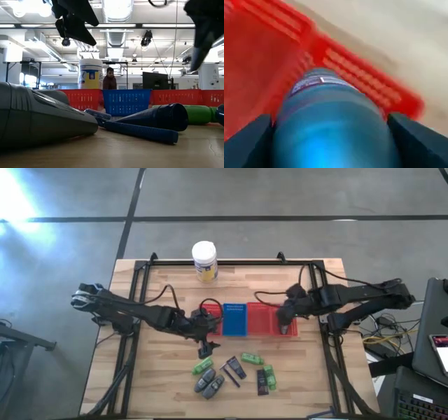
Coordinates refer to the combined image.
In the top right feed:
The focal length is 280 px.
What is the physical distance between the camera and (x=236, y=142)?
0.253 feet

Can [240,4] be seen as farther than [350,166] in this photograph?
Yes

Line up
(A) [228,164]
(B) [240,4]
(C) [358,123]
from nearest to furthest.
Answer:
(A) [228,164] < (C) [358,123] < (B) [240,4]

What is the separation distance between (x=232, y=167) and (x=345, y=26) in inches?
10.17

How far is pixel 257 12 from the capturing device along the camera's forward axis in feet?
0.936

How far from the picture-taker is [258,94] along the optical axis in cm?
28.6

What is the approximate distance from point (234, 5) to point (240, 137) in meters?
0.246

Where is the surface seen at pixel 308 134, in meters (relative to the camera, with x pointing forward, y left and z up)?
(0.081, 0.008, -0.015)

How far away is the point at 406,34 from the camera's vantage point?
1.019ft

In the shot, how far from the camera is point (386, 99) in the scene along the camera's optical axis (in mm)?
267

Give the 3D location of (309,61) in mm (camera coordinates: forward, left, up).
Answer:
(263, 25, 21)

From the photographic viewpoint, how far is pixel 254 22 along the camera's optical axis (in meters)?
0.295

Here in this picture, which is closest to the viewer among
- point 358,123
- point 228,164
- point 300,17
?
point 228,164

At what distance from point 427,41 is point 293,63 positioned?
15.7 cm

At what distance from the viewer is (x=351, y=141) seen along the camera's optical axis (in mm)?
78

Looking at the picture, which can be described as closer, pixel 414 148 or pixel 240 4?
pixel 414 148

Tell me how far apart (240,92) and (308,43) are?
9.9 cm

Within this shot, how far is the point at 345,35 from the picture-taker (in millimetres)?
305

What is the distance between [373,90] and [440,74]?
87 millimetres

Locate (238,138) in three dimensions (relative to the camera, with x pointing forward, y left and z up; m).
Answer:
(0.080, 0.028, -0.016)

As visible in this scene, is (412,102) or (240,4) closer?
(412,102)

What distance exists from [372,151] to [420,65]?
246 mm

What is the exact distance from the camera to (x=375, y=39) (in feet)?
1.008
